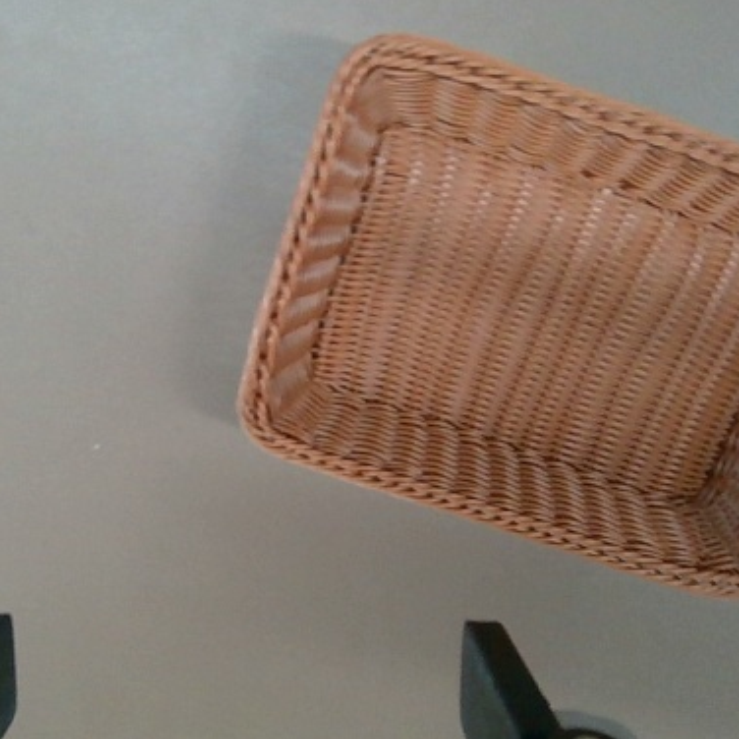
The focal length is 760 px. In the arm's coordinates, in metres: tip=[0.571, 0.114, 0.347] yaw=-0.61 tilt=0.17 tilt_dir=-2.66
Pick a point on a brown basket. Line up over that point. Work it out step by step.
Brown basket: at (576, 321)
Going straight down, the gripper lands at: (312, 347)
Error right in the image ≈ 0.167 m
Error up in the image ≈ 0.014 m
Image right, in the arm's axes = (cos(yaw), sin(yaw)) = (cos(-0.61), sin(-0.61)) = (0.820, -0.573)
Image up, in the arm's axes = (-sin(yaw), cos(yaw)) = (0.573, 0.820)
Move = error right × image right + error up × image up = 0.167 × (0.820, -0.573) + 0.014 × (0.573, 0.820) = (0.145, -0.084) m
Goal = tip + move = (0.571, 0.114) + (0.145, -0.084) = (0.716, 0.030) m
Distance to move = √(0.145² + (-0.084)²) = 0.168 m
Lined up to begin with (within 0.02 m)? 0.168 ≥ 0.02, so no
